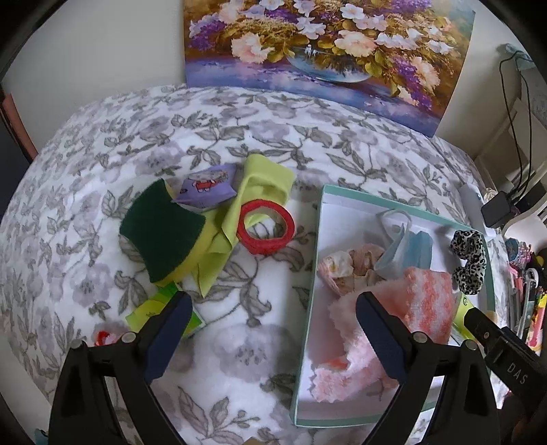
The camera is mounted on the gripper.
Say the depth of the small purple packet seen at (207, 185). About 18.6 cm from the camera.
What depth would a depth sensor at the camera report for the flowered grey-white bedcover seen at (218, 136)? Depth: 27.7 cm.
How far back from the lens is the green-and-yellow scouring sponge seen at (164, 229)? Looks like 17.5 cm.
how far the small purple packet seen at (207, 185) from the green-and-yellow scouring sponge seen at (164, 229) My estimate is 5.8 cm.
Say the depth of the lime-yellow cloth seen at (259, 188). The depth is 21.7 cm.
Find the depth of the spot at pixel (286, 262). Roughly 20.9 cm from the viewpoint.
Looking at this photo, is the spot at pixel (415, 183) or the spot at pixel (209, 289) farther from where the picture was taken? It's the spot at pixel (415, 183).
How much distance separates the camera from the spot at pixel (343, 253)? Somewhere near 19.4 cm.
